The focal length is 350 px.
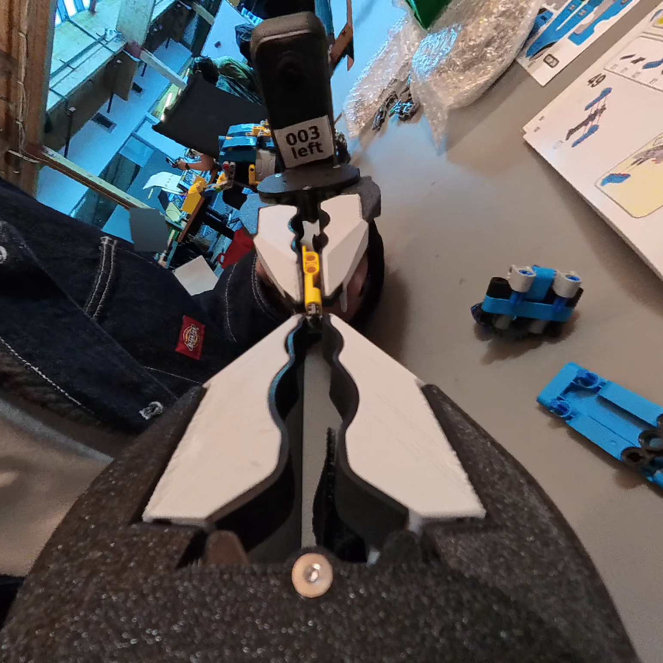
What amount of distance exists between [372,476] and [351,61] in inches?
35.21

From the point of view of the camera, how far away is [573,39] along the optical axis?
263mm

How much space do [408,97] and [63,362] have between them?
45.0cm

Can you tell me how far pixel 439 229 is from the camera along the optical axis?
11.37 inches

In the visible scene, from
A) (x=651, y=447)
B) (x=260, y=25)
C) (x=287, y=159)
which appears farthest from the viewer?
(x=287, y=159)

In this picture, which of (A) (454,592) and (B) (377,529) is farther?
(B) (377,529)

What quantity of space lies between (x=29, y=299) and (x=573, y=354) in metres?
0.366

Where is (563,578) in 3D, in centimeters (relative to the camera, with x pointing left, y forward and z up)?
(-3.6, 5.4, -3.9)

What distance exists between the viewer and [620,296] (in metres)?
0.165

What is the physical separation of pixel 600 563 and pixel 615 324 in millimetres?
98

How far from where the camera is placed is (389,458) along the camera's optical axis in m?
0.073

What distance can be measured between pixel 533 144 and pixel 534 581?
26.7 cm

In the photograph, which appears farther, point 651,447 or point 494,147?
point 494,147

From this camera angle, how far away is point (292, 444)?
30.3 centimetres

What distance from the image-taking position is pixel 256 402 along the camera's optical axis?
8.7cm

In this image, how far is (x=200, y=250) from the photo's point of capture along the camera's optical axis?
14.589ft

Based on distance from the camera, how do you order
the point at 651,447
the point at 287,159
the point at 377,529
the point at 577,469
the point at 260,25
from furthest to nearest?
the point at 287,159 > the point at 260,25 > the point at 577,469 > the point at 651,447 > the point at 377,529

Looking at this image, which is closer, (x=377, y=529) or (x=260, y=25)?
(x=377, y=529)

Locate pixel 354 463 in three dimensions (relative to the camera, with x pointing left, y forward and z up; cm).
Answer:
(-0.5, 7.2, -2.8)

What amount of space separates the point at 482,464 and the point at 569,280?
0.385 ft

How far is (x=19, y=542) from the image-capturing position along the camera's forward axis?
0.214 m

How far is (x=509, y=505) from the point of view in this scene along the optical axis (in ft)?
0.212

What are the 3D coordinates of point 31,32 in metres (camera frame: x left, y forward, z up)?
(3.361, 3.964, 3.320)
